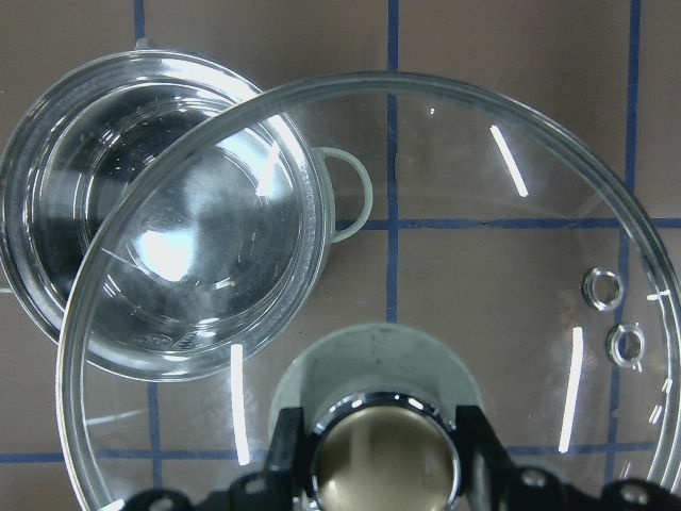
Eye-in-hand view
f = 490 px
distance camera to the surface at (179, 44) (metres): 0.471
the surface at (206, 32) depth estimate (metres): 0.470
point-to-point distance the surface at (517, 306)–the surface at (179, 44) (metres): 0.419
